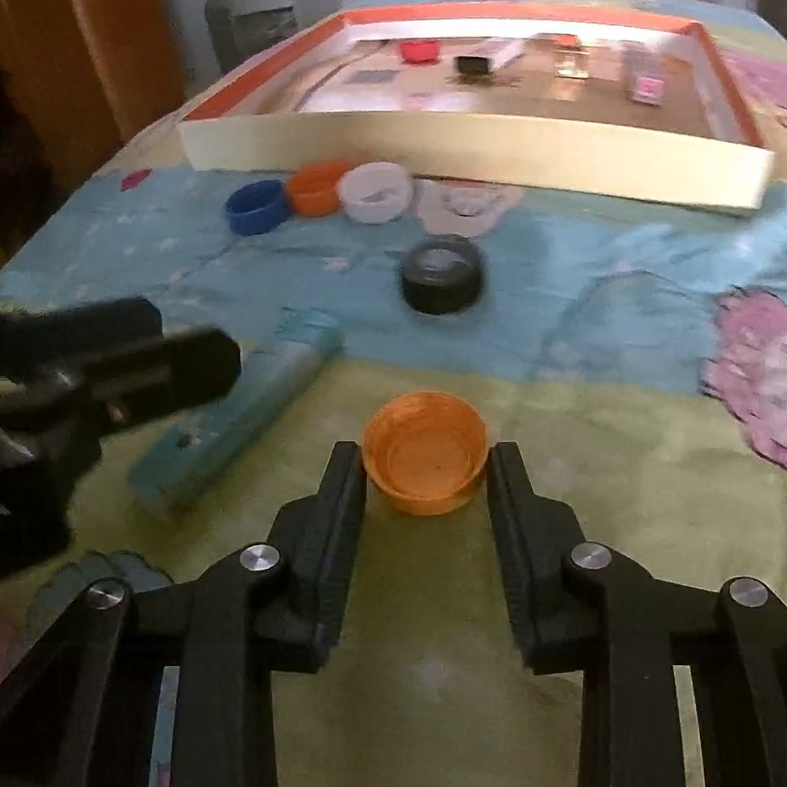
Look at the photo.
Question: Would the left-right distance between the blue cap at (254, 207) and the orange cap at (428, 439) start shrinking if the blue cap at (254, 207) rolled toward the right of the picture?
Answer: yes

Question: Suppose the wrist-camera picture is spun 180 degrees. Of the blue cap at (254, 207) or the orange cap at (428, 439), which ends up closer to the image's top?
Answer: the orange cap

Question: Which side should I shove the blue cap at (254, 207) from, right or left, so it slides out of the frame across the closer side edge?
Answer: right

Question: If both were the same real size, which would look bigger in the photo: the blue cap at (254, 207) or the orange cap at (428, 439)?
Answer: the orange cap

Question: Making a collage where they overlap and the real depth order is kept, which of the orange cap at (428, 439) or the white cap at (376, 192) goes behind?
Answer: the white cap

